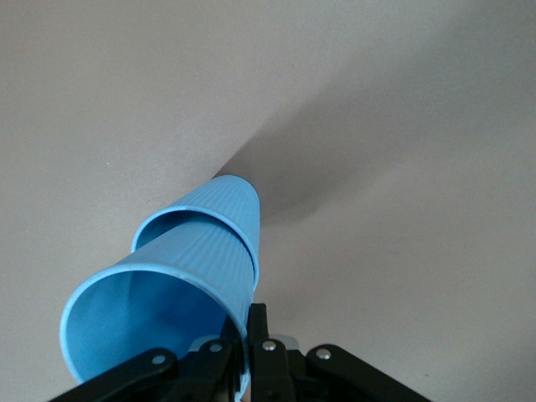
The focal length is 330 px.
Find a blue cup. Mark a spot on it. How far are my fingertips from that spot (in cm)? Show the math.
Where the fingertips would meet: pixel (248, 320), depth ~ 16.4 cm
Blue cup: pixel (188, 275), depth ~ 13.1 cm
Forward = object depth - fingertip depth = 13.1 - 16.4 = -3.3 cm
Right of the fingertips ~ -2.2 cm
Down from the fingertips ~ -3.0 cm
Distance = sqrt(forward**2 + right**2 + down**2) = sqrt((-3.3)**2 + (-2.2)**2 + (-3.0)**2) = 5.0 cm
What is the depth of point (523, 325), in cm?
31.6
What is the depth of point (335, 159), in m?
0.279
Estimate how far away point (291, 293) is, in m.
0.332
